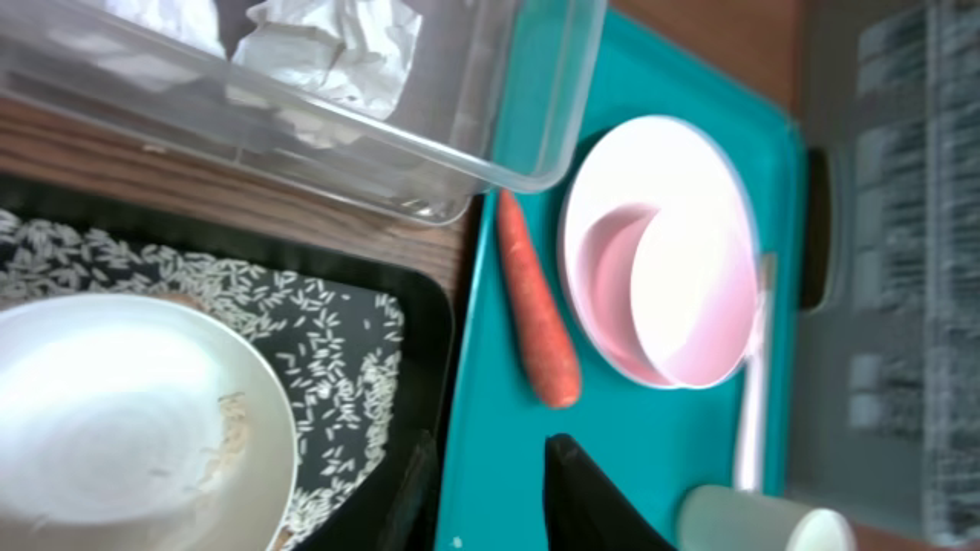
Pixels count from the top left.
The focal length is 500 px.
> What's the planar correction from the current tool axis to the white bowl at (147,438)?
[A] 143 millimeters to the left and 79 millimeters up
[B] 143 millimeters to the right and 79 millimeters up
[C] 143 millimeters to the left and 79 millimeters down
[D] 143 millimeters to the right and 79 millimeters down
C
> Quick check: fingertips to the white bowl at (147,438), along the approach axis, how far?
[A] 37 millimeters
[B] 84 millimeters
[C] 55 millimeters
B
